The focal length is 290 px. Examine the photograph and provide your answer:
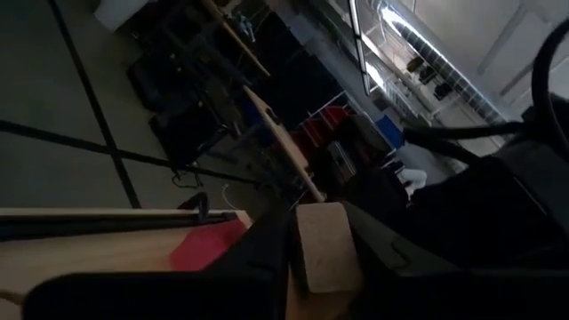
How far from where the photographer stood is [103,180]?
165.5cm

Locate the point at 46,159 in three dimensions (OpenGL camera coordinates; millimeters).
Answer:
(-1202, 16, -1427)

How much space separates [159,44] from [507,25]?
11.852ft

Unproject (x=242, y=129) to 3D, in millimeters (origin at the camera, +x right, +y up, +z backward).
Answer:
(-587, 444, -3830)

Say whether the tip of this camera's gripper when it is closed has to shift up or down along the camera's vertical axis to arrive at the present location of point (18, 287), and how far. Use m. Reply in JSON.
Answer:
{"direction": "down", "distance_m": 0.101}

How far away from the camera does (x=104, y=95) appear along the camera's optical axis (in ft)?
7.25

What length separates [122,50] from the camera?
2.97m

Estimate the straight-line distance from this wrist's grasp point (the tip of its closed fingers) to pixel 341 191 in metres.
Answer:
0.09

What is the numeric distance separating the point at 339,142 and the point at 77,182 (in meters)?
1.73

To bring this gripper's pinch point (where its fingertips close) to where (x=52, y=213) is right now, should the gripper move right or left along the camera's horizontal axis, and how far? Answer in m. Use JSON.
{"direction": "left", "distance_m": 0.292}

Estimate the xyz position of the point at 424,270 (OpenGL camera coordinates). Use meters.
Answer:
(0.027, -0.021, -0.057)

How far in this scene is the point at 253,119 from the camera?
12.302ft

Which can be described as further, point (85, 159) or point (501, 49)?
point (501, 49)

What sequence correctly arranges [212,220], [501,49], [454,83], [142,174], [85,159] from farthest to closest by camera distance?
[454,83]
[501,49]
[142,174]
[85,159]
[212,220]

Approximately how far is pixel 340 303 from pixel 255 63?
388.8 centimetres

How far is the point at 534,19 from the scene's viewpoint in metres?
2.85

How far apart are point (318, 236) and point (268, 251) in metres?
0.02

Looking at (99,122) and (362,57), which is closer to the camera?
(99,122)

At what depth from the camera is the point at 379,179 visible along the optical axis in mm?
167

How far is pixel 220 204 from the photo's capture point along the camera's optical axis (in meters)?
2.69

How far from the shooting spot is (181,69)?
8.412 feet

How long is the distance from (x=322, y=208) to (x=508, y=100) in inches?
187.06

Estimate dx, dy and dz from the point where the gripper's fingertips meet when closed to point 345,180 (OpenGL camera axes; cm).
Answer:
(2.9, 0.7, -8.2)

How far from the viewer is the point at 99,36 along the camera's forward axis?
2.73 metres

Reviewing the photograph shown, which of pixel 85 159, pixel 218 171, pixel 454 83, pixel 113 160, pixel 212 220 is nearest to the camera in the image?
pixel 212 220

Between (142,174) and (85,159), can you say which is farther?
(142,174)

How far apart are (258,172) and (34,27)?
2.70 m
